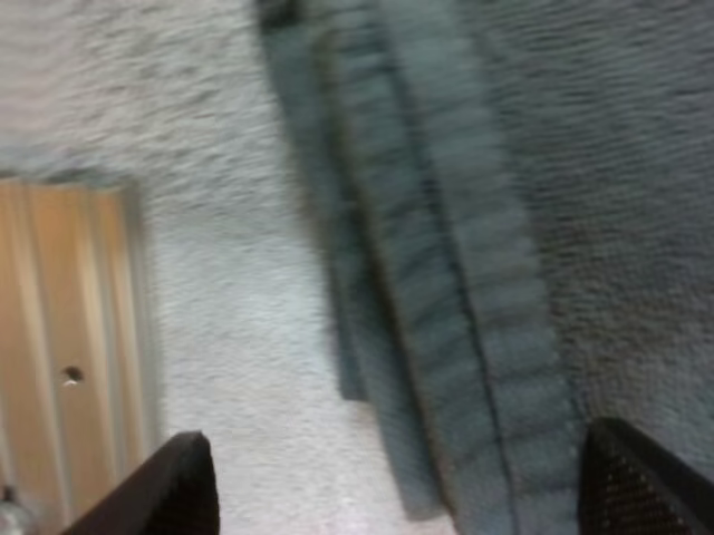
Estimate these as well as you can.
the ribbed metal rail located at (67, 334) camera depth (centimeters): 21.0
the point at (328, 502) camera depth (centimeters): 24.3
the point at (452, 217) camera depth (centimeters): 13.3
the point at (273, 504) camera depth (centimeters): 24.6
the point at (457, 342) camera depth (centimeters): 14.1
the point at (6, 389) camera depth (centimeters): 22.7
